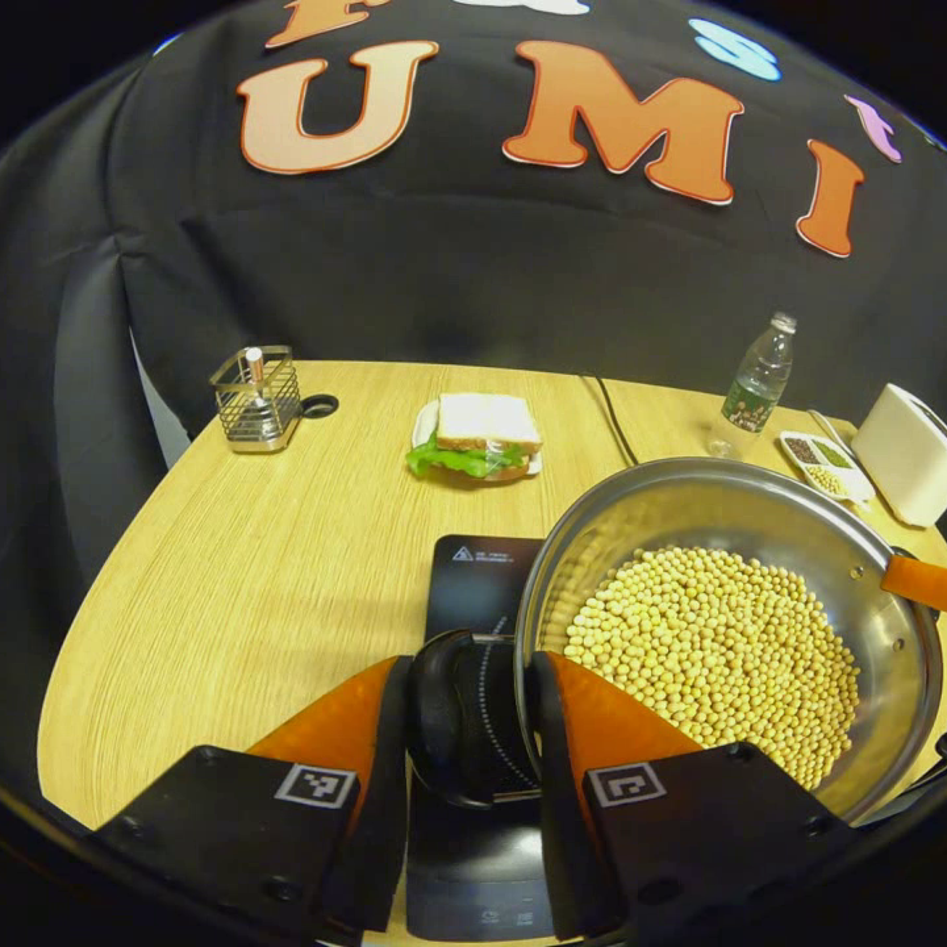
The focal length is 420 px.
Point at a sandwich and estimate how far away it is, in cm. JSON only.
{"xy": [484, 442], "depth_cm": 42.6}
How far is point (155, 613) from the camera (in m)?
0.273
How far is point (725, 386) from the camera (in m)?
0.687
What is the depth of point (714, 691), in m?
0.165
